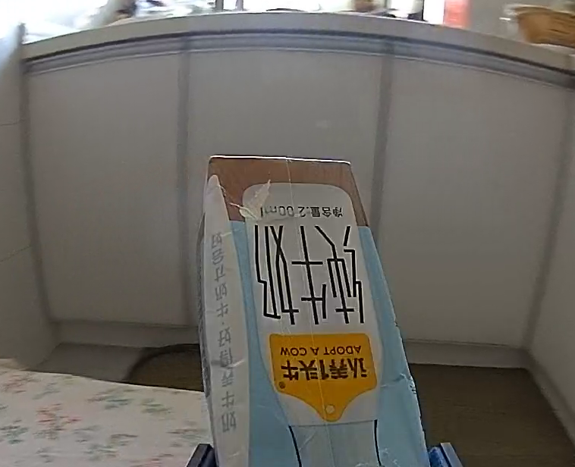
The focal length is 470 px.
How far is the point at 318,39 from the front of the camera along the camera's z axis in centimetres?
87.4

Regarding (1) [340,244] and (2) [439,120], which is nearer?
(1) [340,244]

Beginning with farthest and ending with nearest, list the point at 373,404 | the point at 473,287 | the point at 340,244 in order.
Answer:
the point at 473,287, the point at 340,244, the point at 373,404

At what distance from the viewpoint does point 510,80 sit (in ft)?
2.795

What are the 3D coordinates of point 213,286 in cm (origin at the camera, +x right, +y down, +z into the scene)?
(-1.9, 1.3, 11.9)

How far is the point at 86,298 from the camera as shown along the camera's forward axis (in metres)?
1.071

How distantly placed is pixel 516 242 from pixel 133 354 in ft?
3.069

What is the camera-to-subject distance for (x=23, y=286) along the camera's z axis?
99.1cm

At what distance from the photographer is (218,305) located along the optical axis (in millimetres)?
115

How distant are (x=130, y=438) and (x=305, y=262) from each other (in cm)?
38.9

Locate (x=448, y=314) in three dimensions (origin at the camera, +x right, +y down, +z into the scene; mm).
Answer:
(361, 175, 995)

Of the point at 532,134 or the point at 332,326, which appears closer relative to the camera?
the point at 332,326

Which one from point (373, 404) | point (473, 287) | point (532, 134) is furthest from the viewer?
point (473, 287)

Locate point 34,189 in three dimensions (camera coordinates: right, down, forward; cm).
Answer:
(-60.1, -13.5, 100.5)

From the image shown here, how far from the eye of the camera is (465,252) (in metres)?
0.952

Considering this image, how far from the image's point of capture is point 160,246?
1.014 m

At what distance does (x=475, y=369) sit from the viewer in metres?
1.036

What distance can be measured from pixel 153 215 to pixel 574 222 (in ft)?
2.889

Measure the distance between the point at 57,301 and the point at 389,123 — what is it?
884mm

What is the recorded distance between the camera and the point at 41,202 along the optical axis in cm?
101.2

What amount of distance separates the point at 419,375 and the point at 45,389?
32.01 inches

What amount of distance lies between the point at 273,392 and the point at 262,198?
57 millimetres

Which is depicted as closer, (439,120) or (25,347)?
(439,120)
